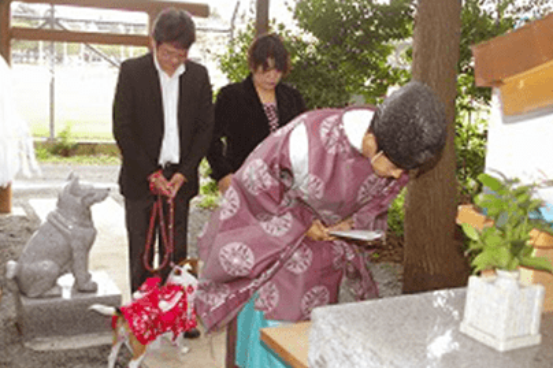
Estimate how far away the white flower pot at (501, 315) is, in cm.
180.7
